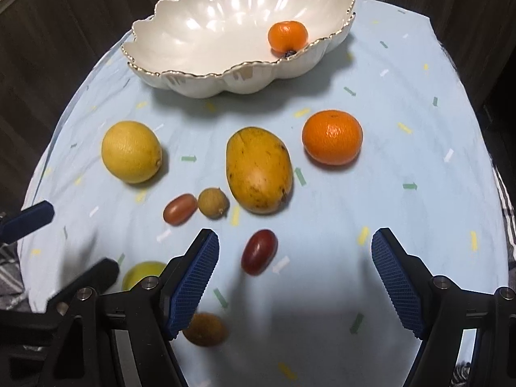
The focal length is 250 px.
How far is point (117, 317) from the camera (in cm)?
5.6
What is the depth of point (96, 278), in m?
0.09
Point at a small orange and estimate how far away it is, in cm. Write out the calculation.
Position in the image: (332, 135)
Opposite edges: (302, 137), (362, 137)
Size in pixels = 362 - 302 = 60 px
True size: about 4.6 cm
Depth = focal length * true size / size in pixels = 250 * 4.6 / 60 = 19.2 cm
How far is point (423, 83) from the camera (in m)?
0.24
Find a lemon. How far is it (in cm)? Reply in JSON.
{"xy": [132, 153], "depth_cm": 17.1}
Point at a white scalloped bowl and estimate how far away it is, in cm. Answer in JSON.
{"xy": [204, 43], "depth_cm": 30.7}
